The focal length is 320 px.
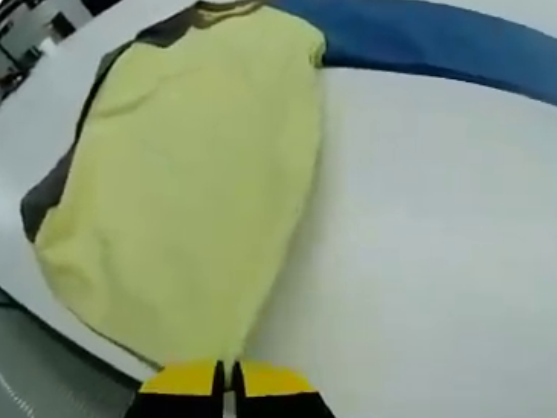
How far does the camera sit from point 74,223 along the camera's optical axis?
0.235 metres

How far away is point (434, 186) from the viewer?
0.155 meters

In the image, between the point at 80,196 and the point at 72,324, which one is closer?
the point at 72,324

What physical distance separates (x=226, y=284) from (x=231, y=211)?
46 millimetres

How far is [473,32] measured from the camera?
0.669 feet

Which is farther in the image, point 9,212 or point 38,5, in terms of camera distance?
point 38,5

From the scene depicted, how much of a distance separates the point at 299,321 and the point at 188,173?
0.132m

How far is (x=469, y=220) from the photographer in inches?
5.45

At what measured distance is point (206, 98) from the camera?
0.271 m

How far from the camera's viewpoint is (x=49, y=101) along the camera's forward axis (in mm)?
582

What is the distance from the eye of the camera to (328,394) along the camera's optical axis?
0.119 m

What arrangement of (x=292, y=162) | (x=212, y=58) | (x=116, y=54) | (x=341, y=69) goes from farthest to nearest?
(x=116, y=54) → (x=212, y=58) → (x=341, y=69) → (x=292, y=162)

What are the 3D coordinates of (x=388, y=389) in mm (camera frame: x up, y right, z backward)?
(-72, 48, -112)

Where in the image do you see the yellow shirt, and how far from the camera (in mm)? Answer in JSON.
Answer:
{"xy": [189, 174], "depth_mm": 220}

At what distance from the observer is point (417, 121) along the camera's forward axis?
0.597ft

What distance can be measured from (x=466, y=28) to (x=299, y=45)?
151 millimetres

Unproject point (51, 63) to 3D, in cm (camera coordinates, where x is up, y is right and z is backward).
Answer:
(61.2, -88.8, -96.9)

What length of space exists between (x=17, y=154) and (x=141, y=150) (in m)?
0.451
